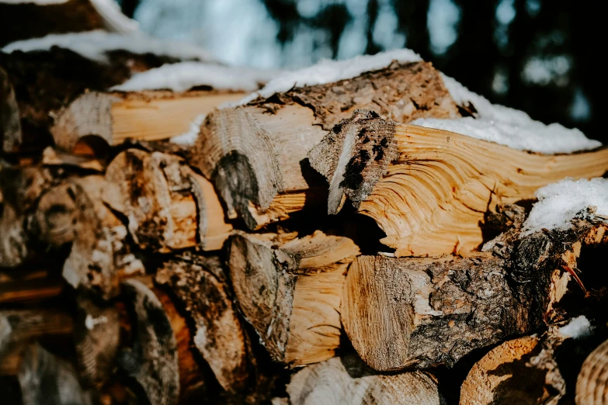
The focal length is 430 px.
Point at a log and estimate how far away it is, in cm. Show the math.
Pixel: (299, 125)
Opposite edges: (210, 178), (439, 74)
Size in pixels = √((439 - 210)² + (178 - 74)²) = 252 px
True size ≈ 31.7 cm
Distance = focal length · true size / size in pixels = 430 · 31.7 / 252 = 54.1 cm
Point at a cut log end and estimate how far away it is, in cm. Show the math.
Pixel: (292, 291)
Opposite edges: (272, 235), (317, 361)
Size in pixels = √((317 - 272)² + (361 - 235)²) = 134 px
True size ≈ 15.7 cm
Distance = focal length · true size / size in pixels = 430 · 15.7 / 134 = 50.4 cm
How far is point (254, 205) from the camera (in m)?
0.540
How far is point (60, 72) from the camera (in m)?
0.739
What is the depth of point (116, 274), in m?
0.703
